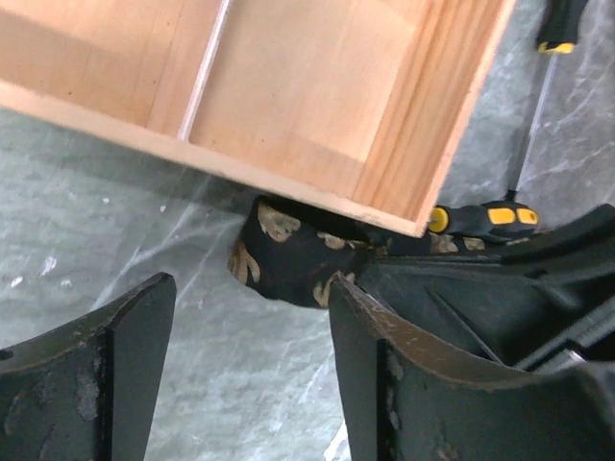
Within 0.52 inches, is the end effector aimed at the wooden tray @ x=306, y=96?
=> Nope
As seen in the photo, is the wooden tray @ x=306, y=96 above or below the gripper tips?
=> In the photo, the wooden tray @ x=306, y=96 is above the gripper tips.
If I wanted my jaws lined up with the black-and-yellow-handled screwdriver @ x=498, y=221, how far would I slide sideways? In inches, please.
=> Roughly 6 inches to the right.
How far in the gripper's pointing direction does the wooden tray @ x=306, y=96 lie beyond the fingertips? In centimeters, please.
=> Still 9 centimeters.
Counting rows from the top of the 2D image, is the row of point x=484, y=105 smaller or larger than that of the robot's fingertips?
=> The row number is smaller for point x=484, y=105.
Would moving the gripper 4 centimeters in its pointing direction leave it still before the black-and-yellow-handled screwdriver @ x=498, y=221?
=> Yep
